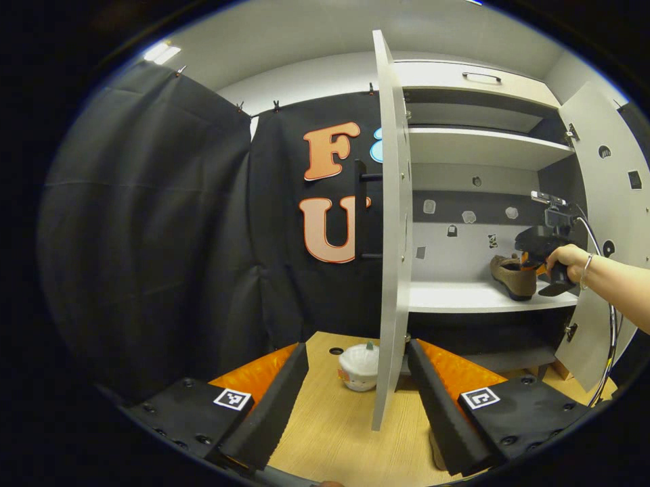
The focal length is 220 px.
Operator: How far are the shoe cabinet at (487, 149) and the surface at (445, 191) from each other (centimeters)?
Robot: 23.7
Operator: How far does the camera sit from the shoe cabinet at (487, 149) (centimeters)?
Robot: 44.5
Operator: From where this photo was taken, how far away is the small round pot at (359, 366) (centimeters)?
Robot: 48.9
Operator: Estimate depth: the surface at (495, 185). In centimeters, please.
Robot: 56.6
